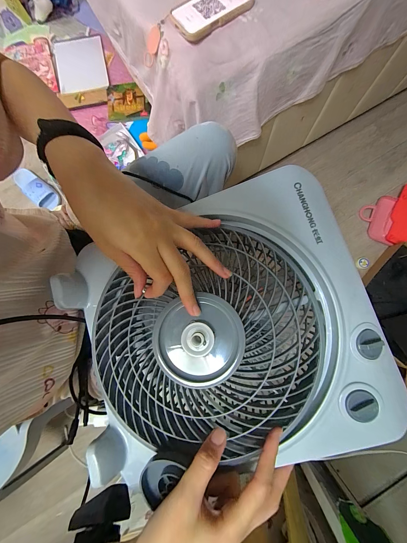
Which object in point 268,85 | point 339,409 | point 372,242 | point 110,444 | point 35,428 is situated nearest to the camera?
point 339,409

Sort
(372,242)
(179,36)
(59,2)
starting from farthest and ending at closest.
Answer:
1. (59,2)
2. (372,242)
3. (179,36)

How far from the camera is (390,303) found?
2.502 feet

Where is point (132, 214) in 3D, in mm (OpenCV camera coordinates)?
(-58, -47, 182)

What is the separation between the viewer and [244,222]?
0.26 m

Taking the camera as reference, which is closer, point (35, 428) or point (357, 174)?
point (35, 428)

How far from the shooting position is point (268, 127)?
0.59 m

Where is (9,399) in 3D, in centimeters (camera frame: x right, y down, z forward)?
(-21.1, 14.2, 24.1)

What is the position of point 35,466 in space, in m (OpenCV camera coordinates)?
(-0.497, 0.589, 0.647)

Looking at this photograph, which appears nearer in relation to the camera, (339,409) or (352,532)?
(339,409)

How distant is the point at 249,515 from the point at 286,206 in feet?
0.97

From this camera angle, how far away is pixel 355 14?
439mm

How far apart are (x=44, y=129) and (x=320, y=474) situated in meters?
1.01

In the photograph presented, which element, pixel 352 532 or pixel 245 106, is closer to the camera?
pixel 352 532

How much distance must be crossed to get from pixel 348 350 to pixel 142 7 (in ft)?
2.38

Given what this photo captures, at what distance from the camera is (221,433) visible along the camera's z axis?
20.4 centimetres

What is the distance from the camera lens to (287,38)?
0.44 meters

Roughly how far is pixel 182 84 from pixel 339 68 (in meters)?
0.43

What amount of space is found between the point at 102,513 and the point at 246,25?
796 millimetres

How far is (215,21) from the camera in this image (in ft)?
1.36

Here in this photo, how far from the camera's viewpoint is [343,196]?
0.85 meters

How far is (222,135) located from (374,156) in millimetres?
894

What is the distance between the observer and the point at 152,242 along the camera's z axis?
0.18 metres
